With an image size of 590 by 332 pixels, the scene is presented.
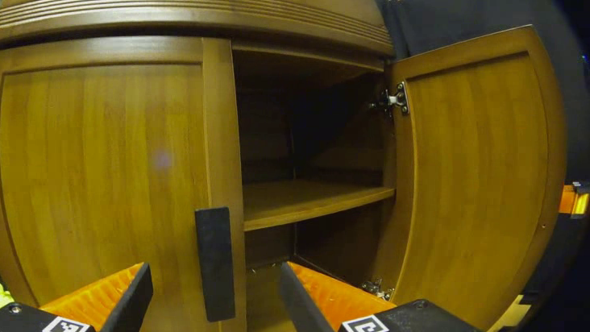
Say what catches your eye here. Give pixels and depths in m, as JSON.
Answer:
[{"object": "upright black handle", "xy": [215, 263], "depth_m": 0.190}, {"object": "inner shelf", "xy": [305, 200], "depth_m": 0.351}, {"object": "wooden shoe cabinet", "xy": [184, 2], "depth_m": 0.185}]

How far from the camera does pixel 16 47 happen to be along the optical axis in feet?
0.337

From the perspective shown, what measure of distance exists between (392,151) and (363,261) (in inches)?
9.53

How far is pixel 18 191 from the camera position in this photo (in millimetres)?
117

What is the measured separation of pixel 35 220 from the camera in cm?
12.6

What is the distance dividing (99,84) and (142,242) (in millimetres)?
162

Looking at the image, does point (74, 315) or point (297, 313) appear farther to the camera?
point (297, 313)

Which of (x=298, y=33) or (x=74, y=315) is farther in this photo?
(x=298, y=33)

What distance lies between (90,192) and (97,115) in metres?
0.074

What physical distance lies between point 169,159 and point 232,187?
6.4 centimetres

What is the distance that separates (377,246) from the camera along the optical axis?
1.424ft

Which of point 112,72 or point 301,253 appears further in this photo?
point 301,253

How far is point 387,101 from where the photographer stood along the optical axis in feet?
1.228

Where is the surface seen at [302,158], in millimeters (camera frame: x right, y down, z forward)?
(19, -20, 616)

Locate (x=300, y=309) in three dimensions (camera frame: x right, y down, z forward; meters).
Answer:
(0.009, 0.080, 0.112)

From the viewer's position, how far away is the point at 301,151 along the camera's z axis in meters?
0.618

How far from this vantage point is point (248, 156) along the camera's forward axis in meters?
0.603

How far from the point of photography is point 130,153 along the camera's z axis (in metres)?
0.176
